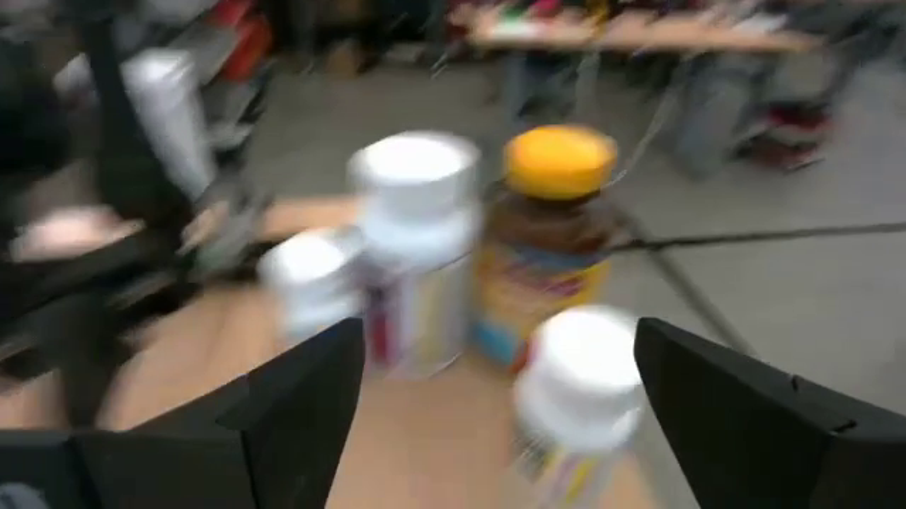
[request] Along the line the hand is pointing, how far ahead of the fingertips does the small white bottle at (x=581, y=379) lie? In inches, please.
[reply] Roughly 1.7in
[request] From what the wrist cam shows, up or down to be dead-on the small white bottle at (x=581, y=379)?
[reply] Down
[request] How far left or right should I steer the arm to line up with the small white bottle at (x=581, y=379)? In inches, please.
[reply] Right: 1.4in
